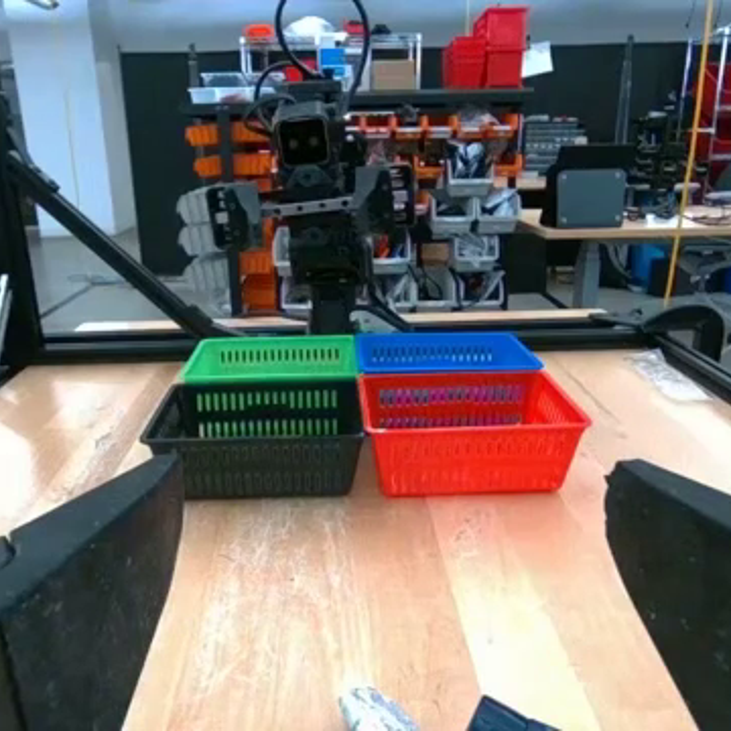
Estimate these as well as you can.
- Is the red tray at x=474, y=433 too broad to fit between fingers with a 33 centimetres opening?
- Nope
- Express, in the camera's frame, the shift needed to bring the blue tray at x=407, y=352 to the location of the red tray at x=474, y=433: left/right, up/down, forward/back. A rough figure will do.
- 2 centimetres to the right, 6 centimetres down and 18 centimetres back
